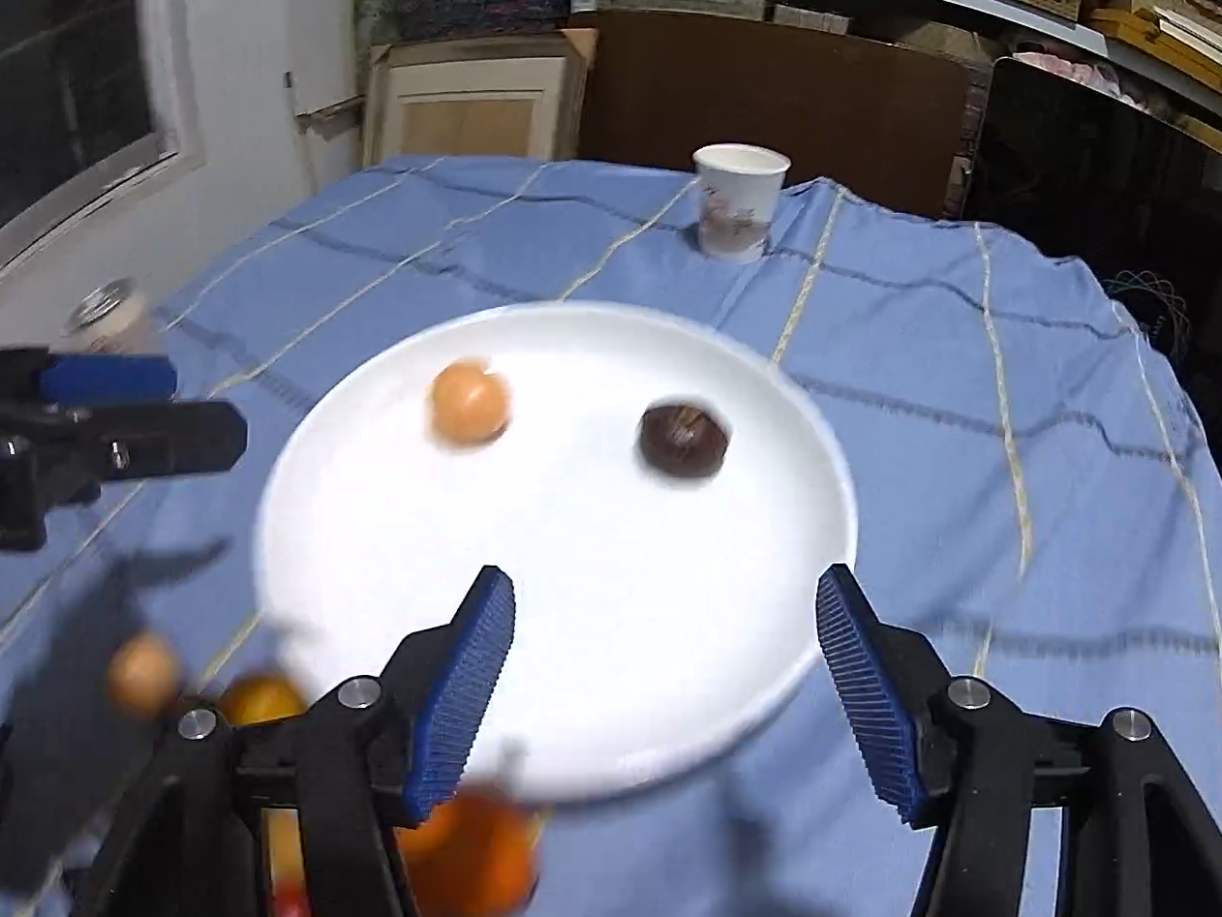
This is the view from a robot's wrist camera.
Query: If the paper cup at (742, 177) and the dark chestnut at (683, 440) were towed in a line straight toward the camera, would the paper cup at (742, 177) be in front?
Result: No
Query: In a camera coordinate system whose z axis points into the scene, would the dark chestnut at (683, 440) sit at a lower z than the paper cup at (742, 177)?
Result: Yes
